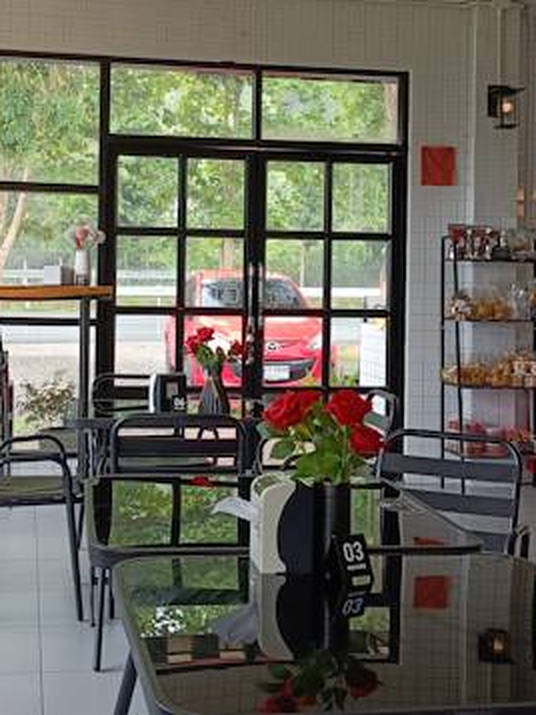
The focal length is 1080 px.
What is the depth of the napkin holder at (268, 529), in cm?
175.1
